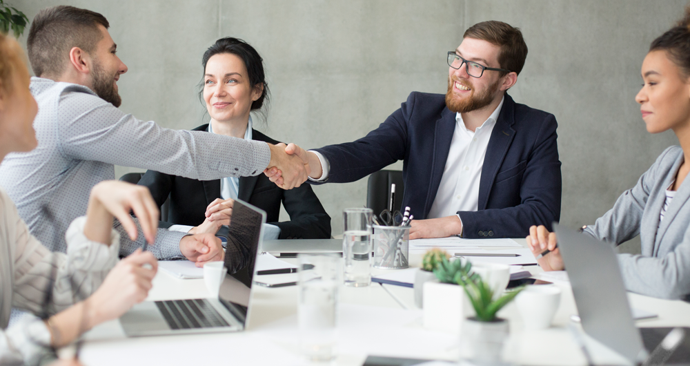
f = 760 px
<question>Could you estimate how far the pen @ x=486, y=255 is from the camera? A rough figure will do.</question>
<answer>approximately 1.6 m</answer>
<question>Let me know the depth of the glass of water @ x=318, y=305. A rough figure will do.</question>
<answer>approximately 1.0 m</answer>
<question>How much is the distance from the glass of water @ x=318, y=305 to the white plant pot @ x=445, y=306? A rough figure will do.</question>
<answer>approximately 0.2 m</answer>
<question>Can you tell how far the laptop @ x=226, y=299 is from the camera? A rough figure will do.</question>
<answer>approximately 1.2 m</answer>
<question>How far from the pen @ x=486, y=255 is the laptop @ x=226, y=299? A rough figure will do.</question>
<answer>approximately 0.7 m</answer>
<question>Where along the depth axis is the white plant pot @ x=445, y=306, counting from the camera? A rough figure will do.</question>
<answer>approximately 1.1 m</answer>
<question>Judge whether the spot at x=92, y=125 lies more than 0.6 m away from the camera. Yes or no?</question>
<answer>yes</answer>
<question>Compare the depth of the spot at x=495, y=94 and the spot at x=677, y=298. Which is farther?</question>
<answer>the spot at x=495, y=94</answer>
